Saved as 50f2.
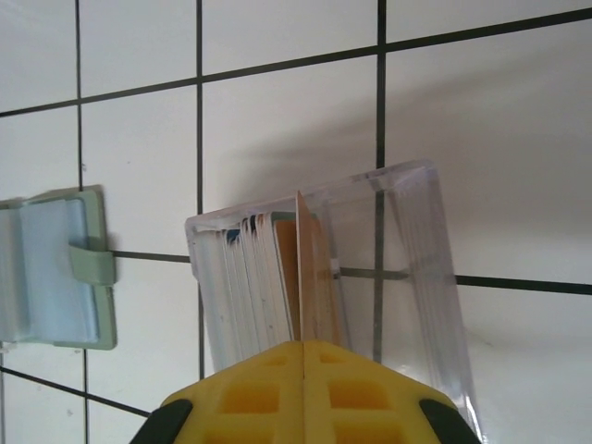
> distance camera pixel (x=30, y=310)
25.7 cm
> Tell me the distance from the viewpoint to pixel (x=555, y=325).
13.9 cm
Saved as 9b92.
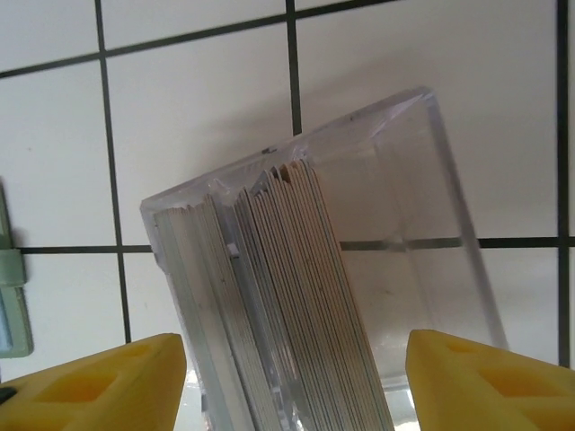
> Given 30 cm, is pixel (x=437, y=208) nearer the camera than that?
Yes
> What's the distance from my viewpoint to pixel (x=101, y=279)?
19.1 cm
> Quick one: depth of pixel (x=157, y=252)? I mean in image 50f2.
21.8 cm
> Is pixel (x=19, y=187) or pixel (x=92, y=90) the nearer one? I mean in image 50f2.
Pixel (x=92, y=90)
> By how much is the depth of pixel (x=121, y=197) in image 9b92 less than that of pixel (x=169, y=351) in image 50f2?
3.5 cm
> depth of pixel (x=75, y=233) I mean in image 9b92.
19.3 cm
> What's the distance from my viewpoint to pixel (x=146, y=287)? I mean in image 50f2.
22.3 cm
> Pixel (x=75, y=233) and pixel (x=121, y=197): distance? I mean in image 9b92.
3.7 cm
